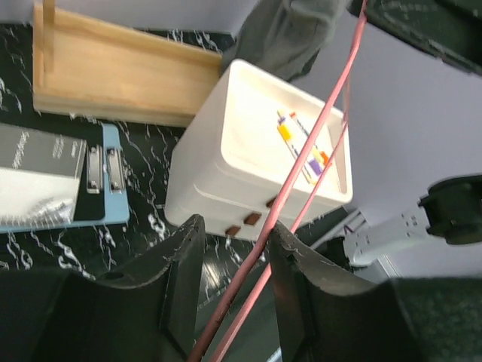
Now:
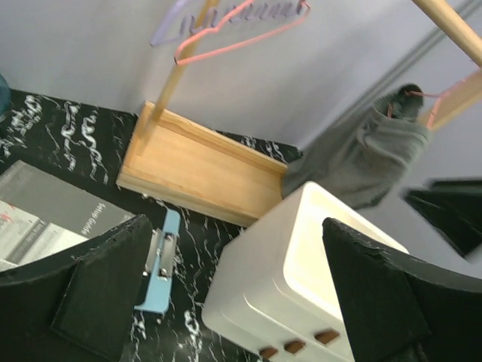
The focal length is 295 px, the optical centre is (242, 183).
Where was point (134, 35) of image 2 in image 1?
out of view
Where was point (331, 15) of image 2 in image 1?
out of view
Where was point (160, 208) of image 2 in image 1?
[93, 126]
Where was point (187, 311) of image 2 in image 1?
[150, 215]
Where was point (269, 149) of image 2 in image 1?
[201, 41]
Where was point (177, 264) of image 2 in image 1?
[128, 175]
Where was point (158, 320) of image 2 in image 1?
[123, 229]
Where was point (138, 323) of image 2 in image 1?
[105, 235]
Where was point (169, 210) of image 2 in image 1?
[104, 126]
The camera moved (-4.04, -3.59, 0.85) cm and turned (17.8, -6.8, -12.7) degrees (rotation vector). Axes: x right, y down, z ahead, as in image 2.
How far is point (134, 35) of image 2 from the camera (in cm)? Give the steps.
In image 1: out of view, so can't triangulate
Depth by eye ≈ 58.4 cm
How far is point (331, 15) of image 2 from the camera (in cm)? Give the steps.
In image 1: out of view, so can't triangulate
Depth by eye ≈ 67.2 cm
